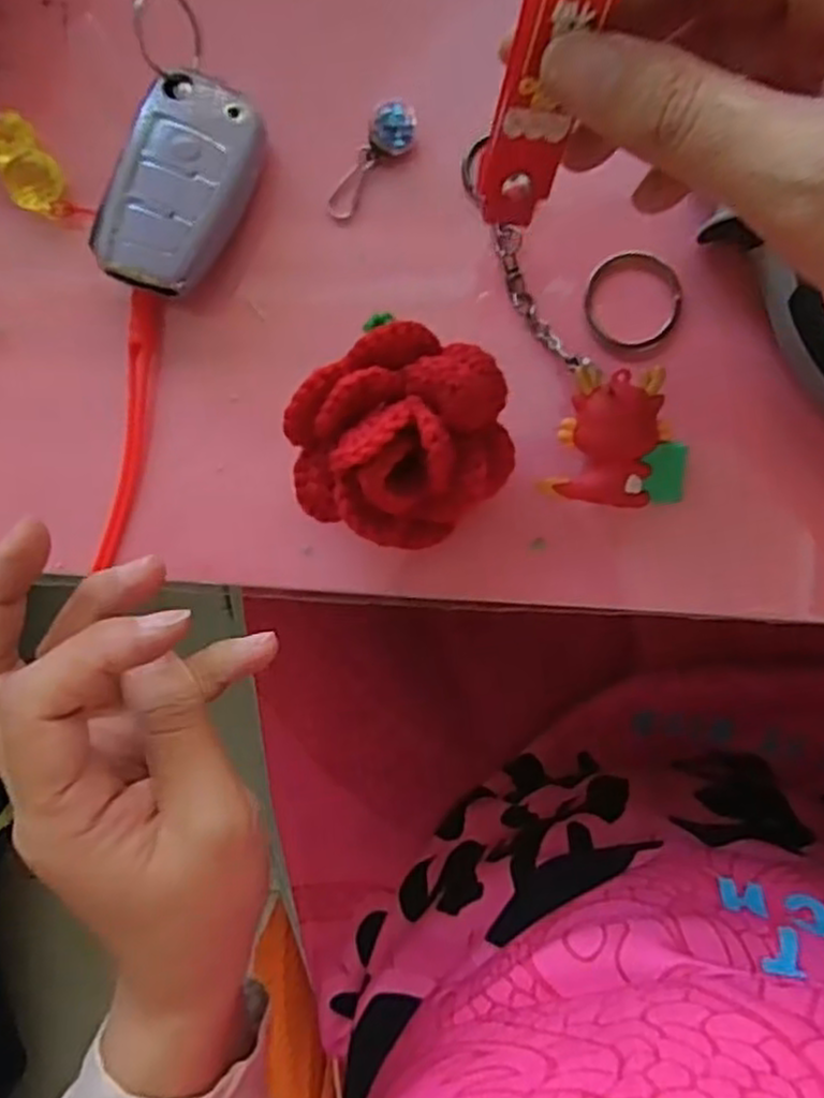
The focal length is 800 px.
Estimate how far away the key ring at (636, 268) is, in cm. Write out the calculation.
Endpoints: (633, 251), (632, 357)
Physical size: about 3.5 cm
Size in pixels = sqrt((633 - 632)^2 + (357 - 251)^2) = 106 px
Depth = focal length * physical size / size in pixels = 800 * 3.5 / 106 = 26.4 cm
